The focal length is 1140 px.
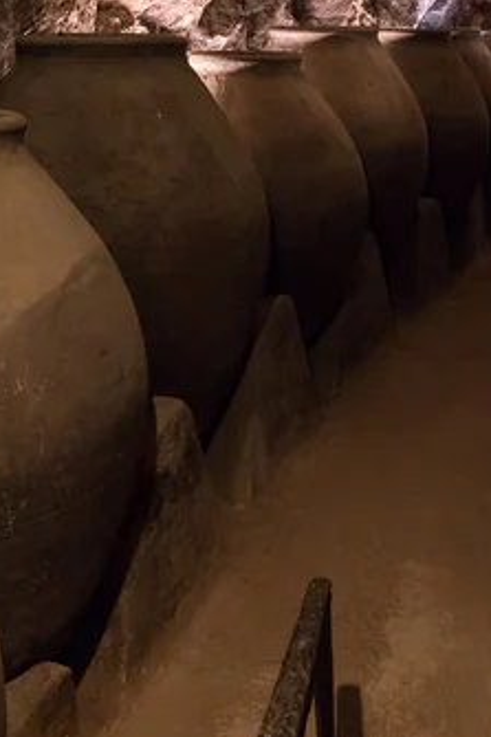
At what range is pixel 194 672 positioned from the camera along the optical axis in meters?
2.43

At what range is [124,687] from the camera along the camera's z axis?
7.56 feet

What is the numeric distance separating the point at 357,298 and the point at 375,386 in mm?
335

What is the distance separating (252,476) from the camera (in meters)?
3.10

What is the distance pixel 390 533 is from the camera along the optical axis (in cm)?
296

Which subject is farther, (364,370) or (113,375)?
(364,370)

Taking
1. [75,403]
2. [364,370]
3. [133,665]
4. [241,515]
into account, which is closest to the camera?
[75,403]

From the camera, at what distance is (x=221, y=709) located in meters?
2.32

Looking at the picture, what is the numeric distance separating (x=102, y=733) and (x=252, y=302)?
1.15 meters

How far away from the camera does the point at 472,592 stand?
2.68m

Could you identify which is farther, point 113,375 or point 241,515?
point 241,515

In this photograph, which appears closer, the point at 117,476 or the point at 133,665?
the point at 117,476

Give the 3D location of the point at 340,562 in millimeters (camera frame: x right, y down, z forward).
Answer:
(233, 472, 2840)

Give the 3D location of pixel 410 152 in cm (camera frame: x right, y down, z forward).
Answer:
(62, -81, 420)

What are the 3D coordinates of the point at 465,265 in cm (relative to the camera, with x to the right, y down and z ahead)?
(104, -49, 533)

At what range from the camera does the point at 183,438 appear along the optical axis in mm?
2594

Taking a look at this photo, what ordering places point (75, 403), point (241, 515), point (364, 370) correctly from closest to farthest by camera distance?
point (75, 403) → point (241, 515) → point (364, 370)

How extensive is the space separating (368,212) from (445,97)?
3.31 feet

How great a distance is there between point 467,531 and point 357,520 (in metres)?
0.29

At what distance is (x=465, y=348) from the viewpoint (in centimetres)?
422

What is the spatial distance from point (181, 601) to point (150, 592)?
0.16 m

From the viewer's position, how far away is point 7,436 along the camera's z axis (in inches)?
68.0

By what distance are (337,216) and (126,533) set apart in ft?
4.85
